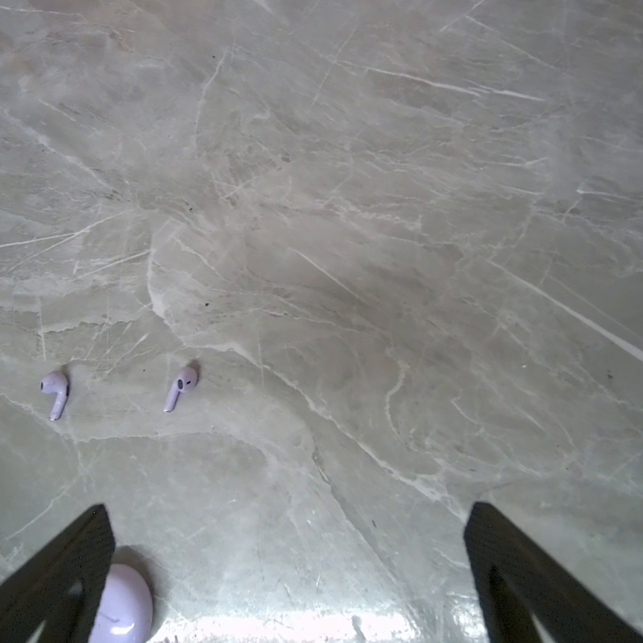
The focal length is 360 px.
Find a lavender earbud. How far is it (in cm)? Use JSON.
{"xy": [58, 386], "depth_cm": 26.0}
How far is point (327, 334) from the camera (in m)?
0.239
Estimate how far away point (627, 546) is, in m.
0.185
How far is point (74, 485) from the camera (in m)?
0.250
